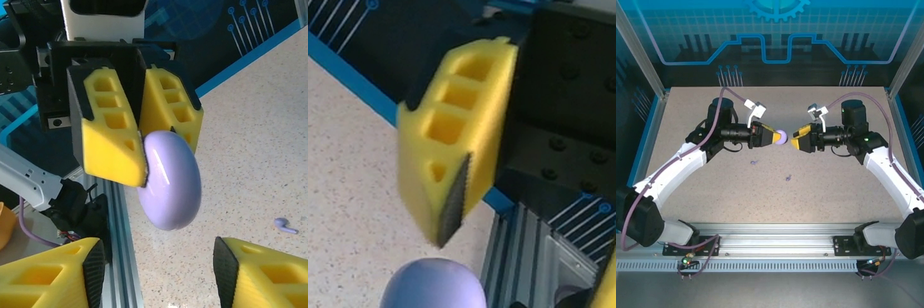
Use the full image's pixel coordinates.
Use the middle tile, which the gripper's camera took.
**Question:** How far apart are point (x=530, y=120) and point (x=613, y=33) in real space, point to point? A rough figure will do.
**Answer:** 4 cm.

**Question:** distance camera point (x=530, y=120)
A rough figure will do.
**Answer:** 19 cm.

**Question:** distance camera point (x=553, y=204)
A rough figure will do.
**Answer:** 78 cm.

**Question:** Which is farther away in this picture, point (x=589, y=7) or point (x=434, y=35)?
**Answer:** Point (x=434, y=35).

**Question:** Is point (x=613, y=33) set back farther from the camera than point (x=342, y=54)?
**Answer:** No.

**Question:** What's the as-the-crow-flies distance from point (x=487, y=237) to point (x=553, y=204)? A rough figure will do.
**Answer:** 16 cm.

**Question:** Please report the distance between the lens and point (x=487, y=237). A rough figure will do.
**Answer:** 67 cm.

